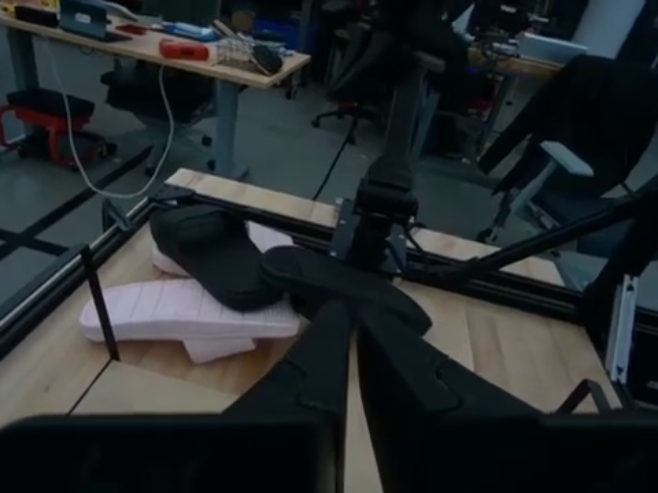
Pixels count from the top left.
distance the point at (170, 102) to the point at (565, 364) (centimeters) = 247.1
the point at (235, 49) z-depth (centimeters) = 206.8
viewer distance to the point at (170, 102) (centimeters) = 251.7
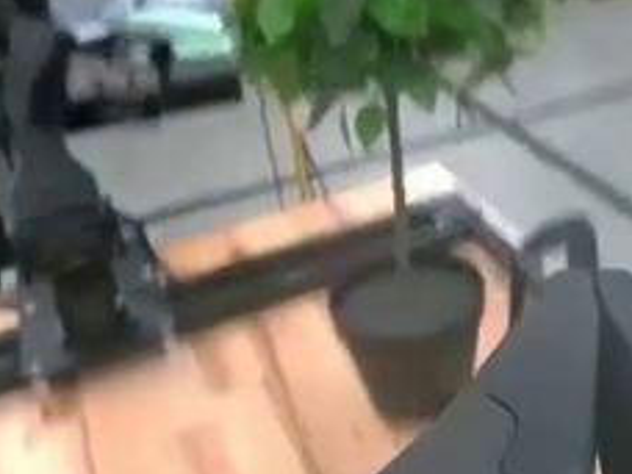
distance the point at (431, 159) to the point at (300, 12) (centimeters) = 267.2
the point at (467, 328) z-depth (centimeters) = 66.5
viewer distance to the point at (619, 256) (centimeters) = 239.0
